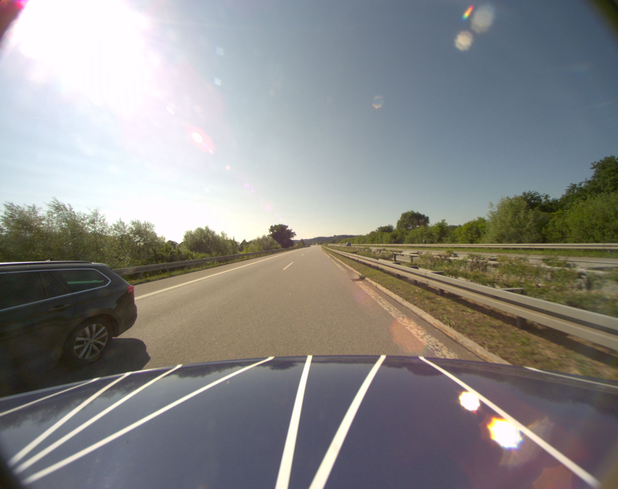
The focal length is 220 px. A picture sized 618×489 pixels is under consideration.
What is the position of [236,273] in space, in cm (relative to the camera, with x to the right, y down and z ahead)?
(-459, 164, 1357)

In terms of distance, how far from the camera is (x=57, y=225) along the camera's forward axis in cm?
1253

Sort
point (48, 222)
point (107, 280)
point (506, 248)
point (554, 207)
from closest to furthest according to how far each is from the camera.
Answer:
point (107, 280), point (48, 222), point (506, 248), point (554, 207)

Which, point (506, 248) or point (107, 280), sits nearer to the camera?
point (107, 280)

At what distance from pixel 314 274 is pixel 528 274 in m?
9.18

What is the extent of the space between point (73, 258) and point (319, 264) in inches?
604

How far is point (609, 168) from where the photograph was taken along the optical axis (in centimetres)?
2322

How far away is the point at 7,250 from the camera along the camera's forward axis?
10.9 metres

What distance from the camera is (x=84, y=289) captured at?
314 centimetres

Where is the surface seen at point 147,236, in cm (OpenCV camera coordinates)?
(-1429, -87, 1908)

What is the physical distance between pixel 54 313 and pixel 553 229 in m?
26.6

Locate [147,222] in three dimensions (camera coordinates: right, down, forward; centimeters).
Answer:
(-1534, -234, 2051)

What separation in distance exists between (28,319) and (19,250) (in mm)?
16133

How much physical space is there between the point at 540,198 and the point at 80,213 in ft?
192

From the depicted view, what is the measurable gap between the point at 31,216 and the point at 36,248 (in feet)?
5.92

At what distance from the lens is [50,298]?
8.66 feet

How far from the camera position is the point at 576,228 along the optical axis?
15.5m

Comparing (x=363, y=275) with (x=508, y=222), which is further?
(x=508, y=222)

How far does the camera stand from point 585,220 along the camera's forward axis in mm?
14688

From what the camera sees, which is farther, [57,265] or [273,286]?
[57,265]

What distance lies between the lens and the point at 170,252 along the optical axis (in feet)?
59.7

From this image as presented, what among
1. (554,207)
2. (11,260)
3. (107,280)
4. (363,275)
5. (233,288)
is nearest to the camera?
(107,280)

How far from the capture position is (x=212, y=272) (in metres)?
14.7
